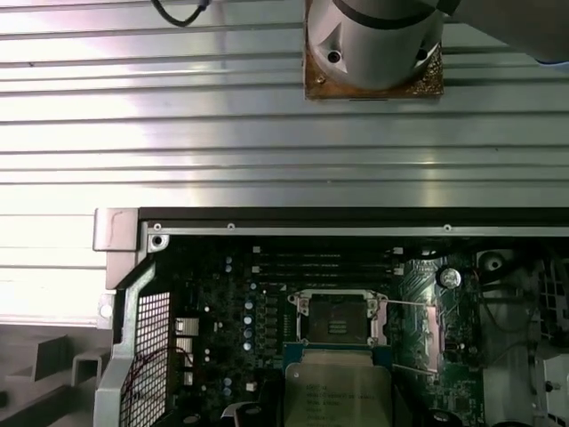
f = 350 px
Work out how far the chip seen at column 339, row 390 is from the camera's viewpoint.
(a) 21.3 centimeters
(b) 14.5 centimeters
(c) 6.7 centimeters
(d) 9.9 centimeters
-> (b)
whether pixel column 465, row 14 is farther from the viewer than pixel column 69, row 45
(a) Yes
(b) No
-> (b)
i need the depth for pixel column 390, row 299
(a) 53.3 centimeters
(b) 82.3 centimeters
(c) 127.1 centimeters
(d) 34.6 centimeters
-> (d)
